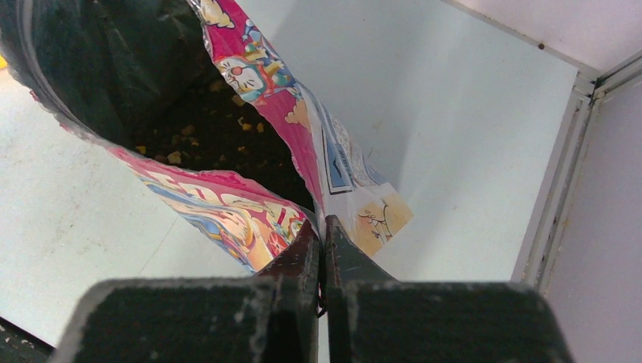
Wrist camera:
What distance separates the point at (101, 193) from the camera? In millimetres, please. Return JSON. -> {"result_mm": 415}
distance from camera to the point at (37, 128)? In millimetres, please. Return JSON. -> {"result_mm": 430}
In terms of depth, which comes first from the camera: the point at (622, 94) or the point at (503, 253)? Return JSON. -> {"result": "point at (503, 253)"}
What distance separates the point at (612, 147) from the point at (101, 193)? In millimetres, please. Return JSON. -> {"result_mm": 726}
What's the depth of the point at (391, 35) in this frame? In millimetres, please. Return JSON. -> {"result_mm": 521}
